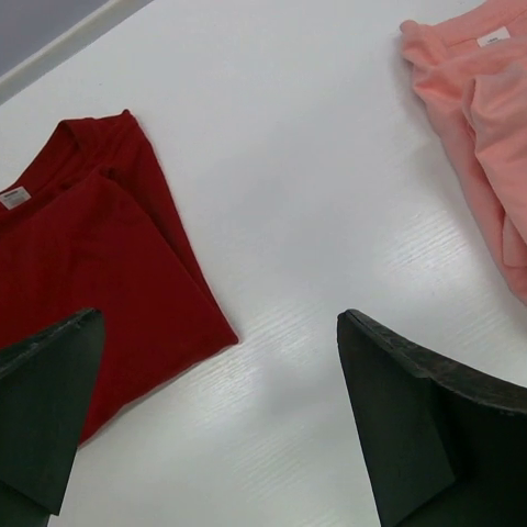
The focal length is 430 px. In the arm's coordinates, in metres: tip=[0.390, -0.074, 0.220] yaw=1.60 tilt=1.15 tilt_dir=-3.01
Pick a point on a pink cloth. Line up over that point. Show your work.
Pink cloth: pixel (503, 99)
Going straight down, the gripper lands at: (284, 352)
Error right in the picture ≈ 0.164 m
Error up in the picture ≈ 0.165 m
Picture right, in the arm's axes = (cos(yaw), sin(yaw)) = (cos(1.60), sin(1.60)) = (-0.029, 1.000)
Picture up, in the arm's axes = (-sin(yaw), cos(yaw)) = (-1.000, -0.029)
Move = error right × picture right + error up × picture up = 0.164 × (-0.029, 1.000) + 0.165 × (-1.000, -0.029) = (-0.170, 0.159) m
New position = tip + move = (0.390, -0.074) + (-0.170, 0.159) = (0.220, 0.085) m
Distance to move = √((-0.170)² + 0.159²) = 0.233 m
Lined up to begin with (within 0.02 m)? 0.233 ≥ 0.02, so no
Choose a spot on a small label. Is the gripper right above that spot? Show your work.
Small label: pixel (13, 198)
Going straight down, the gripper lands at: (284, 352)
Error right in the picture ≈ -0.247 m
Error up in the picture ≈ 0.144 m
Picture right, in the arm's axes = (cos(yaw), sin(yaw)) = (cos(1.60), sin(1.60)) = (-0.029, 1.000)
Picture up, in the arm's axes = (-sin(yaw), cos(yaw)) = (-1.000, -0.029)
Move = error right × picture right + error up × picture up = -0.247 × (-0.029, 1.000) + 0.144 × (-1.000, -0.029) = (-0.137, -0.251) m
New position = tip + move = (0.390, -0.074) + (-0.137, -0.251) = (0.253, -0.325) m
Distance to move = √((-0.137)² + (-0.251)²) = 0.286 m
Lined up (within 0.02 m)? 0.286 ≥ 0.02, so no
